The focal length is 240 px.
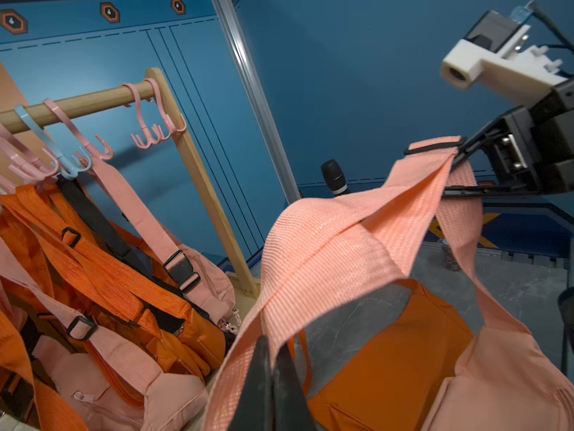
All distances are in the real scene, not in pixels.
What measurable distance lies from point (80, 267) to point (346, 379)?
0.43 metres

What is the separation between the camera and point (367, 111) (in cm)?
65.6

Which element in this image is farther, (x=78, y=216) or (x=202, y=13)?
(x=202, y=13)

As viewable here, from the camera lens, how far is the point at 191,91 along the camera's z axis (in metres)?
0.72

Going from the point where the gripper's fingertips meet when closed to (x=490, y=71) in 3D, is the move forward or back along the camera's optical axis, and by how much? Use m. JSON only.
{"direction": "forward", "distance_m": 0.122}

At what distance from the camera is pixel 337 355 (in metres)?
0.48

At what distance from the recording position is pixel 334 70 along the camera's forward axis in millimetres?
657

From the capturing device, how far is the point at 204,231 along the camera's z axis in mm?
772

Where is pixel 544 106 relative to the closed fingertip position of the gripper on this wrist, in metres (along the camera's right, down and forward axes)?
(0.199, -0.125, 0.096)

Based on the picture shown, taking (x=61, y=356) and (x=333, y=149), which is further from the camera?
(x=333, y=149)

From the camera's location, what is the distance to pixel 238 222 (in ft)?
2.82

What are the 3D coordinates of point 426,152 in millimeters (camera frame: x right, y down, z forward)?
(132, -57, 236)

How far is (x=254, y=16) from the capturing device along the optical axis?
726mm

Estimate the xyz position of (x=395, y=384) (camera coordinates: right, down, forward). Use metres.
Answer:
(0.160, 0.235, 0.372)

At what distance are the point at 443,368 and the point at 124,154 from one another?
0.79m

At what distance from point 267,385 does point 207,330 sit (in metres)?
0.38

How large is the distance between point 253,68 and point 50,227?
736 mm

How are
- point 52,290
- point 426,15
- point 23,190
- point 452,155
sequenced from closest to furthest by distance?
1. point 452,155
2. point 23,190
3. point 52,290
4. point 426,15

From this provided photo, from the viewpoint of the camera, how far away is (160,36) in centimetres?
65.2

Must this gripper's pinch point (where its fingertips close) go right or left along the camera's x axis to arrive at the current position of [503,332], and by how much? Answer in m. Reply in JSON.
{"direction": "right", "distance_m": 0.244}

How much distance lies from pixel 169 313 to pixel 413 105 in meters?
0.65

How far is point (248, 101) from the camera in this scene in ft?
2.83

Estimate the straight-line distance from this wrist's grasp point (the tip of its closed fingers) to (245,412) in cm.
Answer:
3.6

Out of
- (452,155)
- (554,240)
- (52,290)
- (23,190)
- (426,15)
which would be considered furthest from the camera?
(554,240)

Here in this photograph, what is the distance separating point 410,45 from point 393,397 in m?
0.62

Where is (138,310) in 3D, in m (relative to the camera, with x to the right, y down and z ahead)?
(-0.217, 0.130, 0.341)

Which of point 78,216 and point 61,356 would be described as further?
point 61,356
